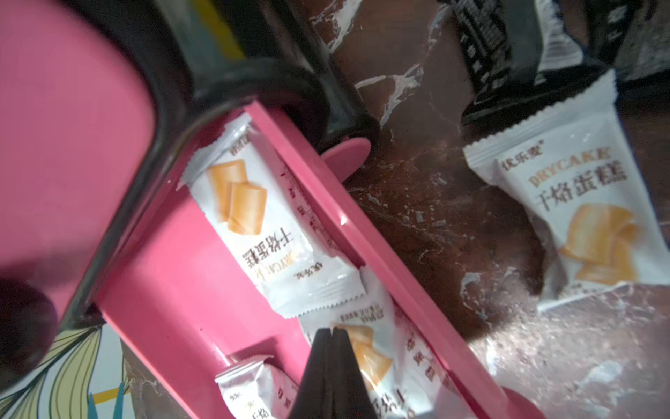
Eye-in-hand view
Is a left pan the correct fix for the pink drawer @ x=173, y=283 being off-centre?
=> yes
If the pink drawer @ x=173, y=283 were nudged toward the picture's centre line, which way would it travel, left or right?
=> right
